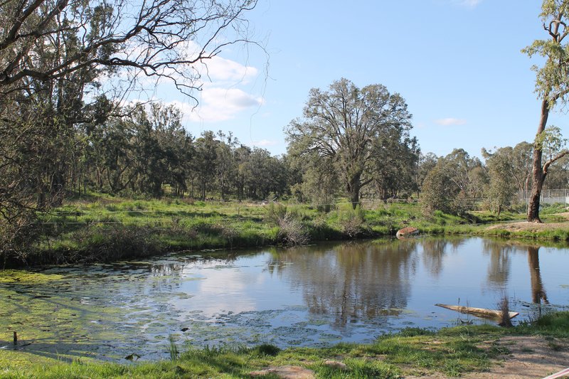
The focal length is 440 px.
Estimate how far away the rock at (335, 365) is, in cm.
557.4
